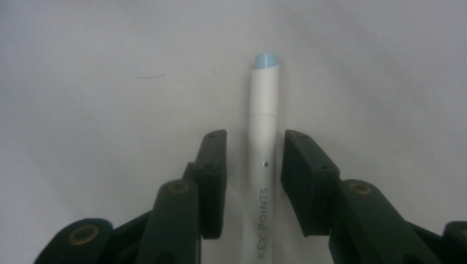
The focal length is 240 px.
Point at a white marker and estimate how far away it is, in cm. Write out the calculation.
Location: (260, 222)
Endpoints: (248, 157), (273, 159)
Apparent size = sqrt((273 - 248)^2 + (159 - 157)^2) = 25 px
Actual size ≈ 1.1 cm
Depth = focal length * actual size / apparent size = 240 * 1.1 / 25 = 10.6 cm
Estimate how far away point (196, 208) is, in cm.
6.0
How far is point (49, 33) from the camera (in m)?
0.124
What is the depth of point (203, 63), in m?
0.117
